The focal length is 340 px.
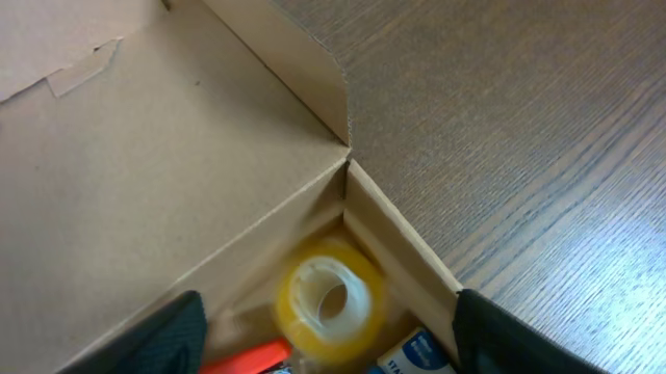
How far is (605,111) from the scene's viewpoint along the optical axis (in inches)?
9.04

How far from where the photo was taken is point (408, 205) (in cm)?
21.4

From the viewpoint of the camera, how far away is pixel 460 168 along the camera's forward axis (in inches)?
8.68

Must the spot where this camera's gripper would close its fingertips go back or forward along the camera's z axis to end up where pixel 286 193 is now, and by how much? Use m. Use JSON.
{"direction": "forward", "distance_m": 0.025}

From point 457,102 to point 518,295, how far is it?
5.14 inches

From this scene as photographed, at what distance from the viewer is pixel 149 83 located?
0.495 feet

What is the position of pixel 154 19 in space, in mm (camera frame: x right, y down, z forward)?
(-90, -85, 168)

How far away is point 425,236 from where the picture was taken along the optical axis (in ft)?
0.685

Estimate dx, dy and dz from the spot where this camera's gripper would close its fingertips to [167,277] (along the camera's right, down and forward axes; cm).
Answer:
(-5.4, -0.4, 1.6)

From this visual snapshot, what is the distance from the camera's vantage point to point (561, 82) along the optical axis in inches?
9.32

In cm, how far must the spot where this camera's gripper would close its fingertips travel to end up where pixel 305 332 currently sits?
10.1

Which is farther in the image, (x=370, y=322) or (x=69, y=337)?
(x=370, y=322)

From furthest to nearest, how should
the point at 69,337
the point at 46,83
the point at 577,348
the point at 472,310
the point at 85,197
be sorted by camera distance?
1. the point at 577,348
2. the point at 46,83
3. the point at 85,197
4. the point at 69,337
5. the point at 472,310

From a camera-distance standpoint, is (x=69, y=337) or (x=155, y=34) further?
(x=155, y=34)

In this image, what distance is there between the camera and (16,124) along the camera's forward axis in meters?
0.150

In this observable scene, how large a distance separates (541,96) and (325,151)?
0.189 metres

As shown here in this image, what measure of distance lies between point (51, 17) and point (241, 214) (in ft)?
0.425

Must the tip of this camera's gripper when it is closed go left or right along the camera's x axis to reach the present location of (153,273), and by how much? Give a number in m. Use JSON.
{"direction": "left", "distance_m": 0.060}

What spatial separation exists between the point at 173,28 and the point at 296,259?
0.449 ft

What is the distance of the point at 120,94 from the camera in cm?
15.0

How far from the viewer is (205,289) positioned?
135 mm

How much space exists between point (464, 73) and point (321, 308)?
18.7 centimetres

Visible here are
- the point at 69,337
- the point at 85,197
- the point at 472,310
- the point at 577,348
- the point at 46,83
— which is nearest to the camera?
the point at 472,310

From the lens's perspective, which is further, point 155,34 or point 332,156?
point 155,34

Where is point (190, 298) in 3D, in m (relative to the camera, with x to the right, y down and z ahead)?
(-0.037, 0.029, 0.087)

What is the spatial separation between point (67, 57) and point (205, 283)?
128mm

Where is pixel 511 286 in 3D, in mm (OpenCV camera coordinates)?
(105, 59, 200)
